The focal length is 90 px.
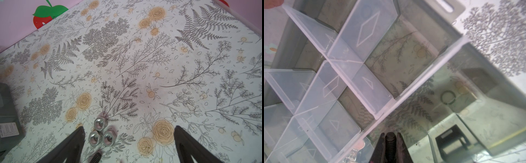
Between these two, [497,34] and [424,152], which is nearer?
[497,34]

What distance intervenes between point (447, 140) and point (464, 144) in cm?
1.5

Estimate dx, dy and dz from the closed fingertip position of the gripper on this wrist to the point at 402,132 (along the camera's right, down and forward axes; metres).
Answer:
(0.014, 0.011, 0.029)

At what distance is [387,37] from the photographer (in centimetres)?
11.3

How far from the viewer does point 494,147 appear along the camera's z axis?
0.194 ft

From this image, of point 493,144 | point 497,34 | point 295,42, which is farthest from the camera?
point 295,42

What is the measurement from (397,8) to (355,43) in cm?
5.4

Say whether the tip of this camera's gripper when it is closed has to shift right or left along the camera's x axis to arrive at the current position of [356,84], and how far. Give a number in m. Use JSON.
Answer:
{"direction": "left", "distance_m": 0.030}

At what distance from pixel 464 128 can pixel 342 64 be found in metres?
0.12

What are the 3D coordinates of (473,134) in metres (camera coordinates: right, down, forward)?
(0.065, 0.037, 0.073)

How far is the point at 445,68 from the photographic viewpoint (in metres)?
0.10

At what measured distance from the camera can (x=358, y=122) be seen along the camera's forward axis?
0.14 meters

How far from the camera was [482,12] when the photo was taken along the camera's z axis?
8.5 centimetres

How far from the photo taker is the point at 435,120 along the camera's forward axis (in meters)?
0.11

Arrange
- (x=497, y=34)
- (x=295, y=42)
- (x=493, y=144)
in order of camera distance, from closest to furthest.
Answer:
1. (x=493, y=144)
2. (x=497, y=34)
3. (x=295, y=42)

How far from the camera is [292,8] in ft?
0.28

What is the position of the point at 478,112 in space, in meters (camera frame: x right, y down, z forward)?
(0.092, 0.028, 0.097)

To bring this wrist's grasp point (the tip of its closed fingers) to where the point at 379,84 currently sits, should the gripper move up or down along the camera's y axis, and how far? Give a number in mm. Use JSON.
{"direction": "up", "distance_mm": 50}

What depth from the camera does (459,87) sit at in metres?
0.10

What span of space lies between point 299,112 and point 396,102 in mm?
106

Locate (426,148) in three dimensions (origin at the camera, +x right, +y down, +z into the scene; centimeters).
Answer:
(4.4, 7.8, 11.8)

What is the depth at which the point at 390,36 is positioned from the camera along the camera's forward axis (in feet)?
0.37

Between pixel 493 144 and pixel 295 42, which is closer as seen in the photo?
pixel 493 144

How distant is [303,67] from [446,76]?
7.75 inches

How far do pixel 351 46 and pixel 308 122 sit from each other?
9.0 cm

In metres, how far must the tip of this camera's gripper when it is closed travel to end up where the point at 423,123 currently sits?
0.04
